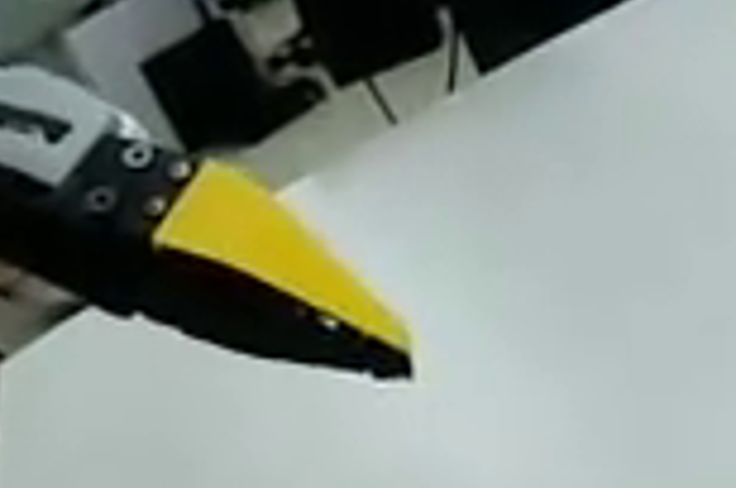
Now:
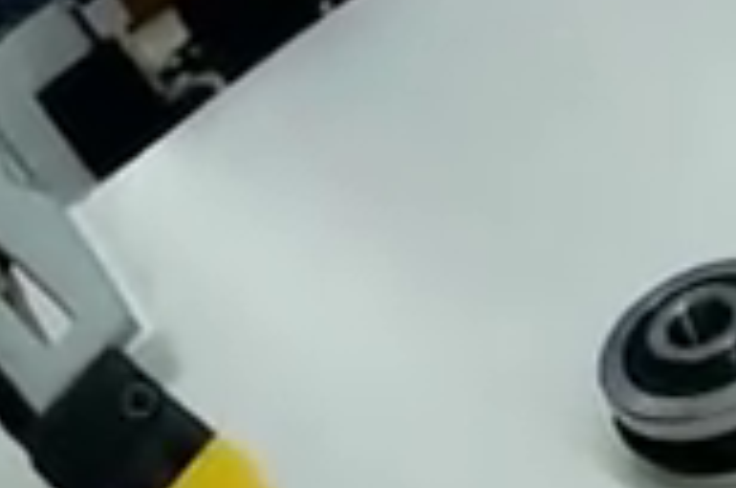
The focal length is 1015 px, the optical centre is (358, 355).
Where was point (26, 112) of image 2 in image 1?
[127, 81]
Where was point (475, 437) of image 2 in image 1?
out of view
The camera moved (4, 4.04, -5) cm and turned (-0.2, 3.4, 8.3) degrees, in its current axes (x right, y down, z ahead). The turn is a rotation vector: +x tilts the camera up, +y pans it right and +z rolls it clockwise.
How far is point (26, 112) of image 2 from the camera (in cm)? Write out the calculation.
Match in image 1: (127, 81)
Lens distortion: too large to triangulate
Depth: about 352.7 cm
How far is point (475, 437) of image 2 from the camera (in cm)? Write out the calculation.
Match in image 1: out of view, so can't triangulate
Depth: about 21.3 cm
